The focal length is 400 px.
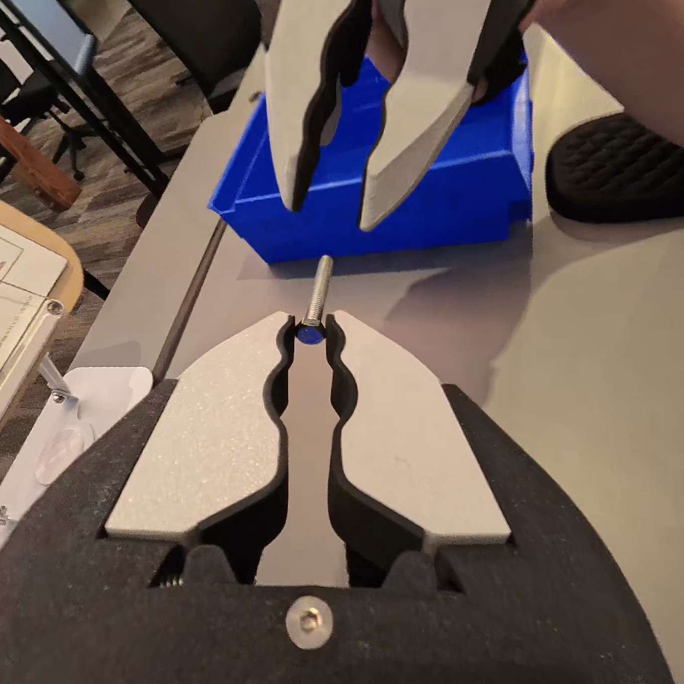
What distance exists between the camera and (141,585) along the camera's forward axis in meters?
0.054

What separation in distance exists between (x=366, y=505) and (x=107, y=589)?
4.0 centimetres

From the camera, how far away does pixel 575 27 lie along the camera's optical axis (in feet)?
0.801

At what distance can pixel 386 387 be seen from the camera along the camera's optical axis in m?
0.096

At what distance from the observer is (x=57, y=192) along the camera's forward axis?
2542 mm

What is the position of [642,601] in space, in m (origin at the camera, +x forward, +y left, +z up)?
(0.228, -0.160, -0.139)

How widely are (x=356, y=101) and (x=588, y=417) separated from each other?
1.389 feet

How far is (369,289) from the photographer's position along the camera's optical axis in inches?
16.02

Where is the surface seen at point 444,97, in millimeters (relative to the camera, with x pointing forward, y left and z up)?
(132, -32, 79)

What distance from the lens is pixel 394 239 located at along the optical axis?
400mm

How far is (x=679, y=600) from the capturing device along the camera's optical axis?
22.4 cm

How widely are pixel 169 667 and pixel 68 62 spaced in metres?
0.970

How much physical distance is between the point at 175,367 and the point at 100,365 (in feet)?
0.421

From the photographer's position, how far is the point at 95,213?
2.440 metres

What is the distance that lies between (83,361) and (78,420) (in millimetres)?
102

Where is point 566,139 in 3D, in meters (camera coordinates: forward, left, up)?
(0.392, -0.208, 0.190)

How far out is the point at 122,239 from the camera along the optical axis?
6.997 feet
